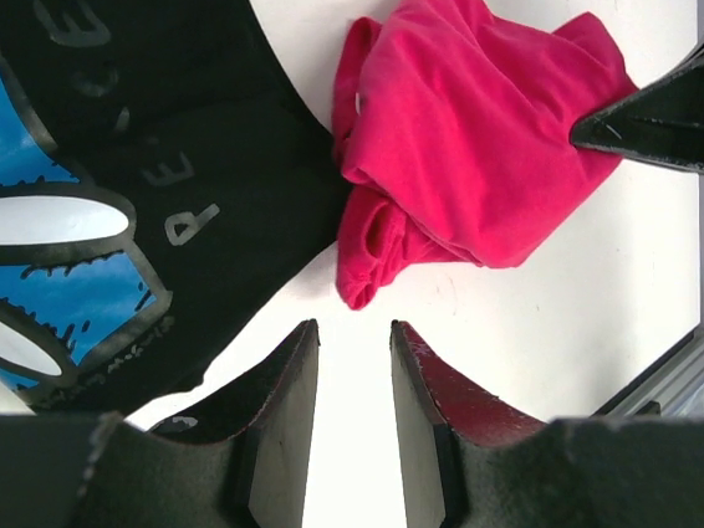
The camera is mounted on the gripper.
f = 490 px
Prompt: Using depth, how far is the surface at (607,103) from the surface at (241,309)?
Response: 0.262 metres.

Prompt: What's the camera depth reading for the surface at (72,91)?
Response: 0.218 metres.

Prompt: The surface at (241,309) — depth?
Response: 0.268 metres.

Prompt: How far off is the surface at (607,103) from whoever took this picture?
Response: 0.310 metres.

